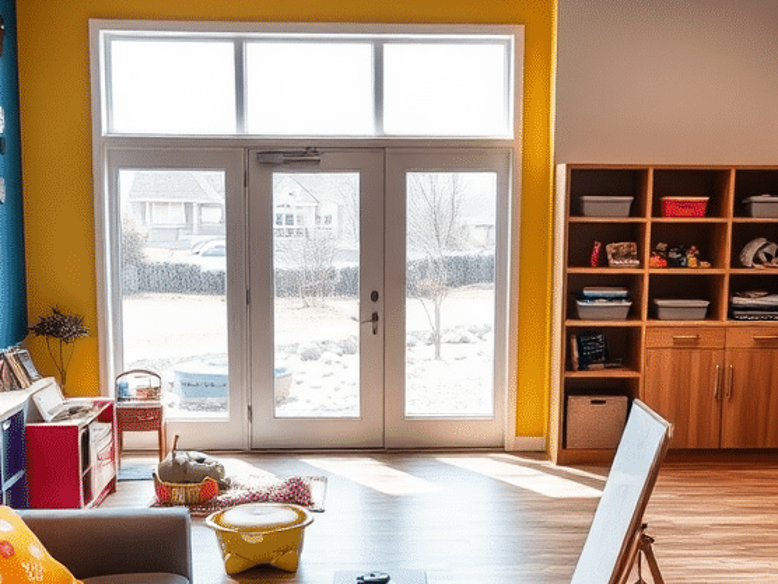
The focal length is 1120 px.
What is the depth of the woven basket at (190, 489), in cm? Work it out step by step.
Opposite edges: (153, 490), (219, 493)
Physical size ≈ 33.9 cm
Apparent size = √((219 - 153)² + (493 - 490)²) = 66 px
Depth = focal length × physical size / apparent size = 1120 × 33.9 / 66 = 575.3 cm
